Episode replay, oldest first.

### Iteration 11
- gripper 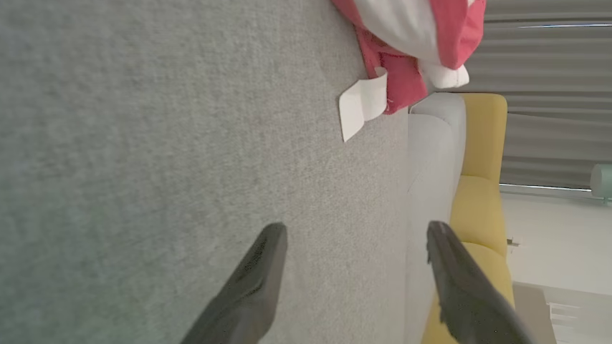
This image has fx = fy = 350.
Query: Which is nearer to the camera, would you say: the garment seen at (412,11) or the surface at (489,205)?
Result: The garment seen at (412,11).
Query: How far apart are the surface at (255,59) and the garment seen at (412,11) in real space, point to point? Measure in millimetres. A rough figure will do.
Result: 82mm.
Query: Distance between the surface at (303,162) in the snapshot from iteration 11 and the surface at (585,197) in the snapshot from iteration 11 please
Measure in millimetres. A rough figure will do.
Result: 3820mm.

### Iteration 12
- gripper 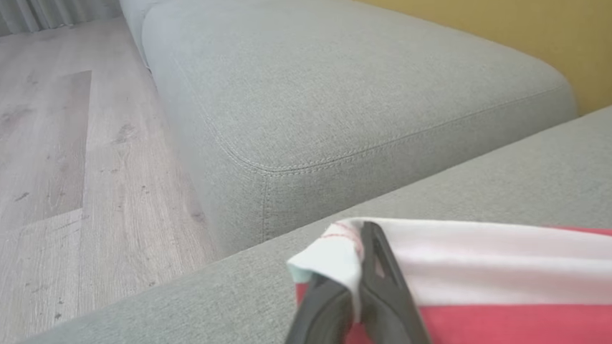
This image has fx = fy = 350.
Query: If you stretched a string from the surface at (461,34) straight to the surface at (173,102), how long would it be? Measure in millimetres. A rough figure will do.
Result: 558mm.
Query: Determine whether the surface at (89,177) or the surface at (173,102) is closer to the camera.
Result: The surface at (173,102).
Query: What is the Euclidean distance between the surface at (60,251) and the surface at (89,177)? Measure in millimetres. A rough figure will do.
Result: 291mm.
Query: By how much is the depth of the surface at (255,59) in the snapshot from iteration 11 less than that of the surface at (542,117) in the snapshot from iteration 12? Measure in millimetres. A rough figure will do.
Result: 343mm.
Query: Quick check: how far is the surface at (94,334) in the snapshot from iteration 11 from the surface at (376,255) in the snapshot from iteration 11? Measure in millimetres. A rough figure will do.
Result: 204mm.
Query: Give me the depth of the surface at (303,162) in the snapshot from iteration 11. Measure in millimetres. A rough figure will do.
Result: 159mm.
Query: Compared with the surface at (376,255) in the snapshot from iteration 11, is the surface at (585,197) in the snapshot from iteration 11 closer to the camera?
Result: Nope.
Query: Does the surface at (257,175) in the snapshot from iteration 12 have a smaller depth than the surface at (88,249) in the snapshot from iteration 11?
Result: Nope.
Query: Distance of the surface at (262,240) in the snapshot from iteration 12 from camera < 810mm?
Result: Yep.
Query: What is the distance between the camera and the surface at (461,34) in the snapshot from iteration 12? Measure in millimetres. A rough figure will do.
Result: 669mm.
